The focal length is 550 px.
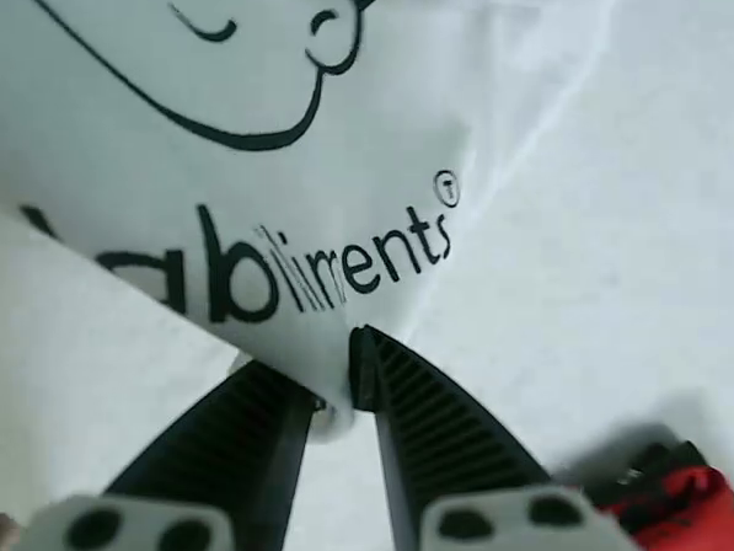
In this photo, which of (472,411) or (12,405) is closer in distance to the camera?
(472,411)

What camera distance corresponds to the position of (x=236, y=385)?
10.9cm

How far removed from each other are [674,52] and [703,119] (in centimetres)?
2.7

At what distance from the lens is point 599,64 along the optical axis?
19.3 centimetres

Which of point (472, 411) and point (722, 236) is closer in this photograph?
point (472, 411)

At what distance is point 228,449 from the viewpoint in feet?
0.305

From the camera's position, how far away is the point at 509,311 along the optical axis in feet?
0.736

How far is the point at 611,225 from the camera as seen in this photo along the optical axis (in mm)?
213

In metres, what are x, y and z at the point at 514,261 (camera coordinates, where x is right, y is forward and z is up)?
(0.058, 0.216, 0.006)

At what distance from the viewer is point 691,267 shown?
0.729 feet

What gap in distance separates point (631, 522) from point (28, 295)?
280mm

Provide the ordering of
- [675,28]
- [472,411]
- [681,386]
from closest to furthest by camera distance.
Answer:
1. [472,411]
2. [675,28]
3. [681,386]

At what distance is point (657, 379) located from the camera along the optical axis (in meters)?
0.242

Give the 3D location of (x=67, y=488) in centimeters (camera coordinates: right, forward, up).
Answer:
(-13.0, 24.4, -9.2)

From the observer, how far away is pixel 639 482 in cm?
26.1

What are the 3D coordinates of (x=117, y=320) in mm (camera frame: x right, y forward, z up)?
(-96, 215, -17)

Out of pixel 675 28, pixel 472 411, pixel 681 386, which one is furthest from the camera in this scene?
pixel 681 386

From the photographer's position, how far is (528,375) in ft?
0.776

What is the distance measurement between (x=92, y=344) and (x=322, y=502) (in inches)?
4.78

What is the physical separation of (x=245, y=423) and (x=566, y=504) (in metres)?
0.054

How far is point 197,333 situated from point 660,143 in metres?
0.189

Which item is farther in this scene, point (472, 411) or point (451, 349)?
point (451, 349)

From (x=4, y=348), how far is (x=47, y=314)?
24mm
